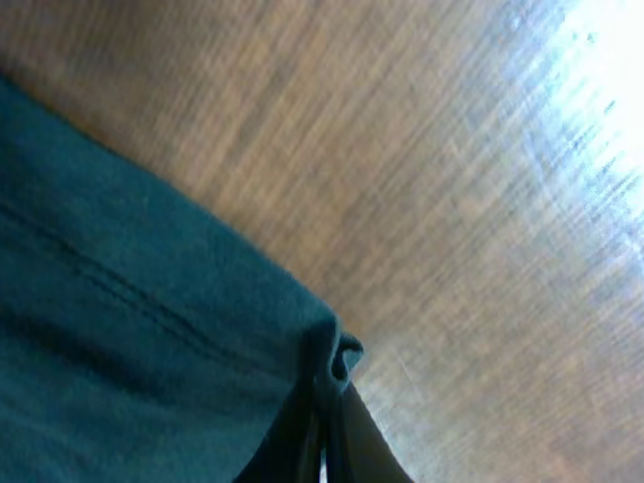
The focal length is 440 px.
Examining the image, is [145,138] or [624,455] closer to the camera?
[145,138]

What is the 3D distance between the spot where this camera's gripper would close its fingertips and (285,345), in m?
0.014

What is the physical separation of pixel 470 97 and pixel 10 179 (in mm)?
87

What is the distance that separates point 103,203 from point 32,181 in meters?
0.014

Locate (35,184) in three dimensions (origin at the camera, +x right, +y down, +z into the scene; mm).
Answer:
(-56, -11, 84)

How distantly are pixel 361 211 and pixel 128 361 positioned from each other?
0.063 meters

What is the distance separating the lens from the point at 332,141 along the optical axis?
0.259 ft

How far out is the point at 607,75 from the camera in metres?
0.072

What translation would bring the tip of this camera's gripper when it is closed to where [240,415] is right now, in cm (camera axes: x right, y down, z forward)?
(-1.9, 0.6, 0.7)

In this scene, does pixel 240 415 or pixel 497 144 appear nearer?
pixel 497 144

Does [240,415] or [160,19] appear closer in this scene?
[160,19]

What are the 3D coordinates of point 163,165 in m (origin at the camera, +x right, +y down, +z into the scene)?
(-0.030, -0.014, 0.083)

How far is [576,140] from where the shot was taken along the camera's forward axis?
76 millimetres

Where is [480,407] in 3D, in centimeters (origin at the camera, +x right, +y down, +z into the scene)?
(3.7, 3.9, 10.2)

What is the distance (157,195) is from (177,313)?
0.026 m

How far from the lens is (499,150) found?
7.8cm

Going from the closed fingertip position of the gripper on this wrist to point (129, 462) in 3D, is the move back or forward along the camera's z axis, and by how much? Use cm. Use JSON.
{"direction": "forward", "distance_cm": 1.8}

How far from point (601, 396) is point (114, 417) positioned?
11.5 centimetres

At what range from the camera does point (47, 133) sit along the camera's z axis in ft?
0.264

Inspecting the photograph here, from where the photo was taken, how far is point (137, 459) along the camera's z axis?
11.2 cm

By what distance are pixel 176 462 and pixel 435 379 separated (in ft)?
0.228

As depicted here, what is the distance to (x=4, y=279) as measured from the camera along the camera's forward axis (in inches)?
3.65

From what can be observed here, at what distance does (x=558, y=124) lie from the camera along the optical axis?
7.5 cm

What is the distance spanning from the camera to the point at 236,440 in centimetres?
10.6

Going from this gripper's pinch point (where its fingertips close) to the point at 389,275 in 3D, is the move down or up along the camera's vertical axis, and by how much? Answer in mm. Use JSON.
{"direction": "up", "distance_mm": 27}
